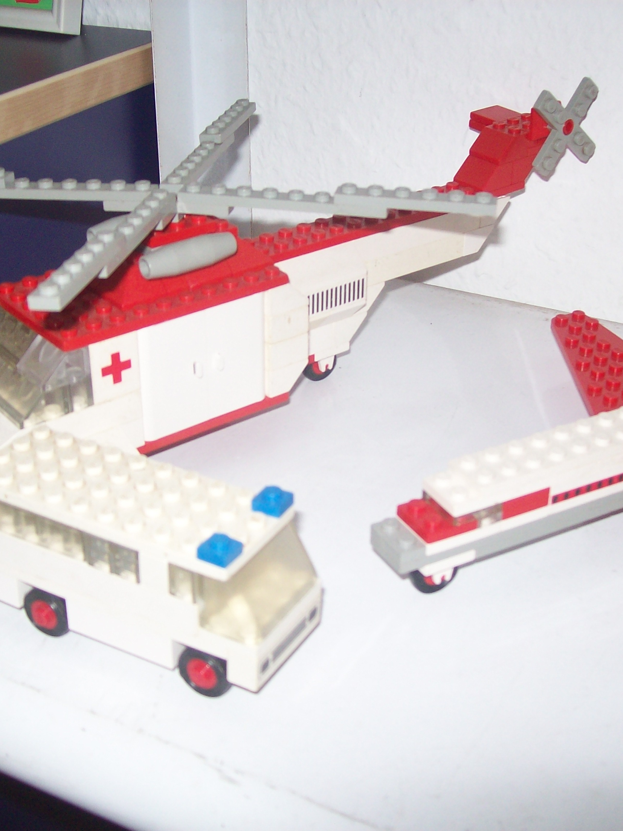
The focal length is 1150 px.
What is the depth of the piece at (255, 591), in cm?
27.7
